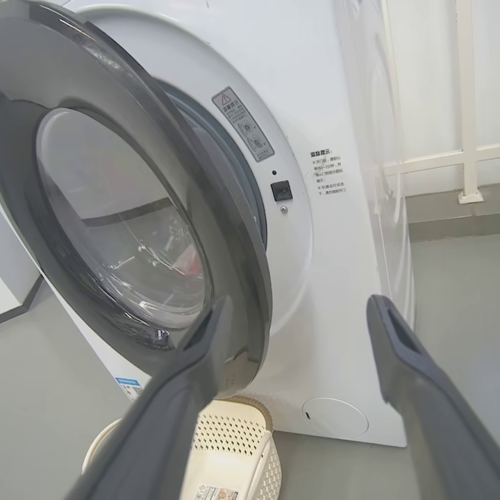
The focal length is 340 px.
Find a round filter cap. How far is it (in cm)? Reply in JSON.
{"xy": [335, 417], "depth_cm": 51.2}
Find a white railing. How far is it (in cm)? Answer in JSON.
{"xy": [469, 138], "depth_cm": 91.4}
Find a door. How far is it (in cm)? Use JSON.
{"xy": [18, 138], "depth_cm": 40.5}
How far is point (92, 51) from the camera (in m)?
0.230
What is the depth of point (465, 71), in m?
0.834
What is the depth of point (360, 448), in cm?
53.7
